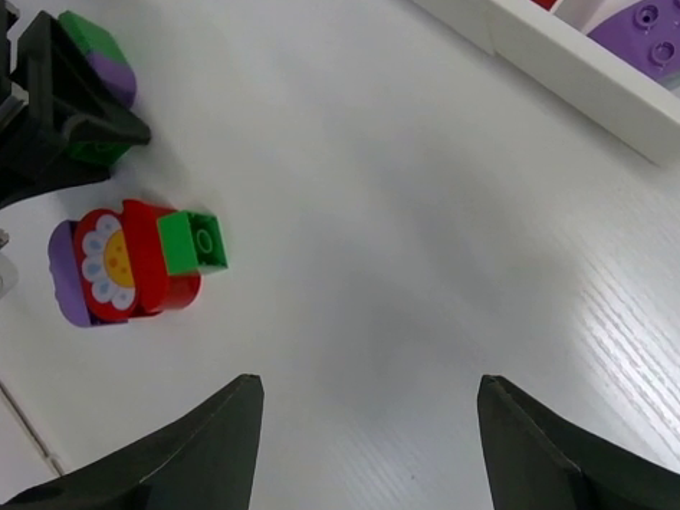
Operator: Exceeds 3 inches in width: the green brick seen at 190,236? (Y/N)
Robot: N.
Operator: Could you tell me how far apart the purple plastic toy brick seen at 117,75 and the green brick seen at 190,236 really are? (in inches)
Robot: 4.0 inches.
